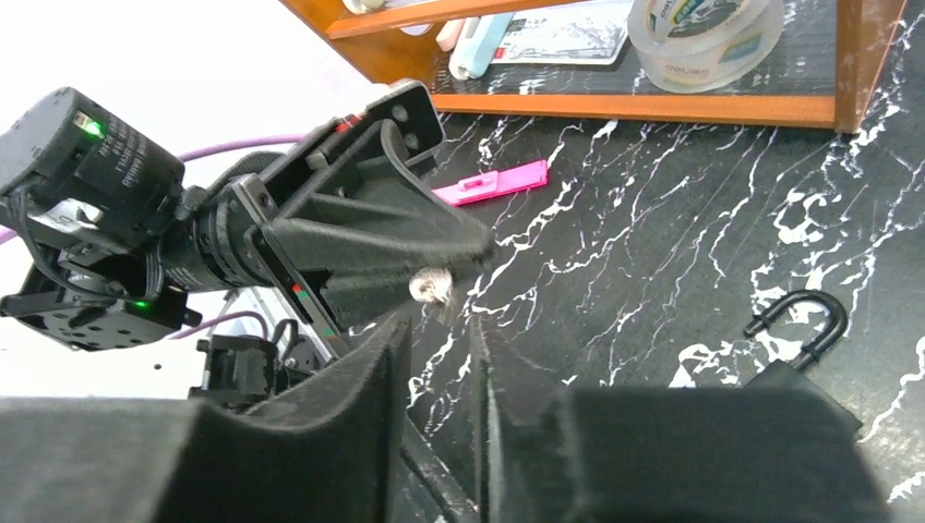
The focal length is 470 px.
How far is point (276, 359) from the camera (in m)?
0.485
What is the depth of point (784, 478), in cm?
3.0
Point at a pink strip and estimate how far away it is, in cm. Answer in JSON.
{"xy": [490, 182], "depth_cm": 50.0}
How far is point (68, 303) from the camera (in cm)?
25.0
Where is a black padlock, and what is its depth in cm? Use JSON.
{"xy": [788, 377], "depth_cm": 28.9}
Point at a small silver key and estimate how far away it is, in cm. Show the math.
Location: (430, 286)
Endpoints: (408, 284), (453, 287)
Size in the image = √((453 - 408)² + (287 - 284)²) = 45 px
Actual size ≈ 1.7 cm
Distance from the camera = focal length · actual size / size in the image = 470 · 1.7 / 45 = 17.8 cm
